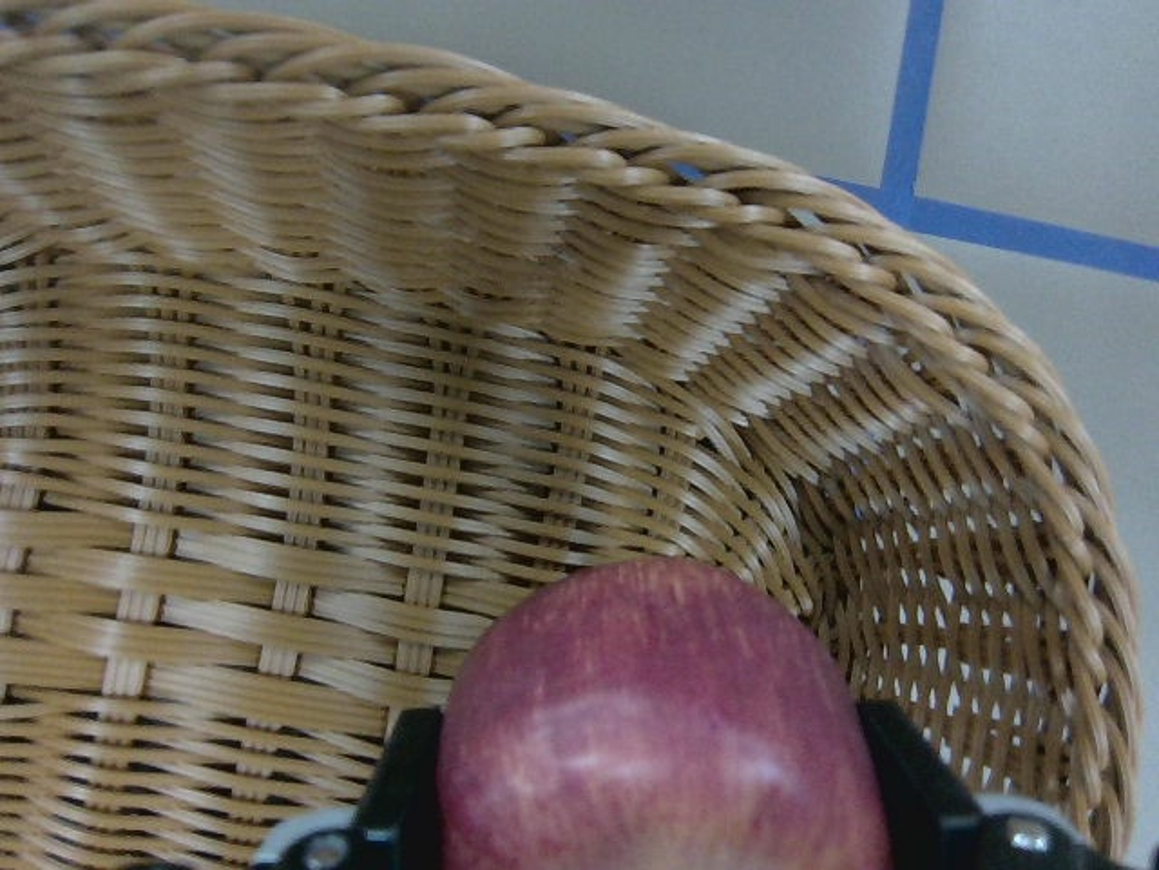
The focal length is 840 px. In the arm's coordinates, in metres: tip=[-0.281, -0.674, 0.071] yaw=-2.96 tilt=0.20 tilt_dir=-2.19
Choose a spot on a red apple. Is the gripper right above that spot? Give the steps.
Red apple: pixel (649, 716)
Going straight down, the gripper lands at: (645, 738)
Offset right in the picture ~ -0.003 m
Offset up in the picture ~ 0.010 m
Picture right, in the arm's axes = (cos(yaw), sin(yaw)) = (cos(-2.96), sin(-2.96)) = (-0.984, -0.181)
Picture up, in the arm's axes = (-sin(yaw), cos(yaw)) = (0.181, -0.984)
Move = offset right * picture right + offset up * picture up = -0.003 * (-0.984, -0.181) + 0.010 * (0.181, -0.984) = (0.005, -0.009) m
Target = tip + move = (-0.281, -0.674) + (0.005, -0.009) = (-0.276, -0.683) m
Length of the move = sqrt(0.005**2 + (-0.009)**2) = 0.010 m
Lined up (within 0.02 m)? 0.010 < 0.02, so yes
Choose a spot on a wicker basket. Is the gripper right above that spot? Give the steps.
Wicker basket: pixel (392, 334)
Going straight down, the gripper lands at: (645, 738)
Offset right in the picture ~ -0.051 m
Offset up in the picture ~ 0.085 m
Picture right, in the arm's axes = (cos(yaw), sin(yaw)) = (cos(-2.96), sin(-2.96)) = (-0.984, -0.181)
Picture up, in the arm's axes = (-sin(yaw), cos(yaw)) = (0.181, -0.984)
Move = offset right * picture right + offset up * picture up = -0.051 * (-0.984, -0.181) + 0.085 * (0.181, -0.984) = (0.066, -0.074) m
Target = tip + move = (-0.281, -0.674) + (0.066, -0.074) = (-0.215, -0.748) m
Length of the move = sqrt(0.066**2 + (-0.074)**2) = 0.099 m
Lined up (within 0.02 m)? 0.099 >= 0.02, so no
